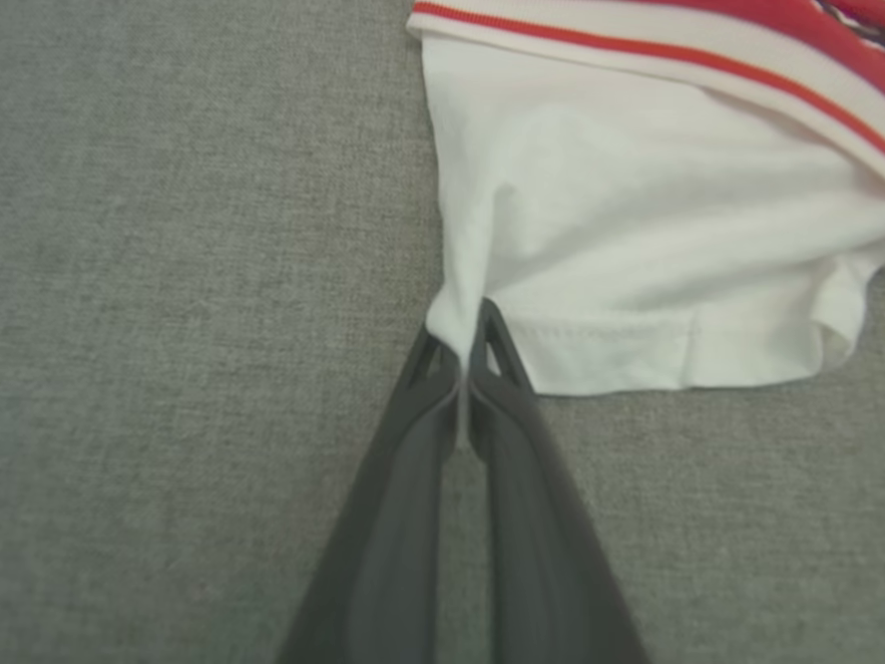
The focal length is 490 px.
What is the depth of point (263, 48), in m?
0.138
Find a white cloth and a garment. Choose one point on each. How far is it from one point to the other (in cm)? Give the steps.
White cloth: pixel (673, 234), depth ≈ 10.4 cm
Garment: pixel (744, 118), depth ≈ 11.2 cm
Difference across the image ≈ 3.5 cm
Depth difference = 11.2 - 10.4 = 0.8 cm
Straight-line distance = √(difference across the image² + depth difference²) = √(3.5² + 0.8²) = 3.6 cm
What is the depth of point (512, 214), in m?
0.096
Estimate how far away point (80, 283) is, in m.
0.106
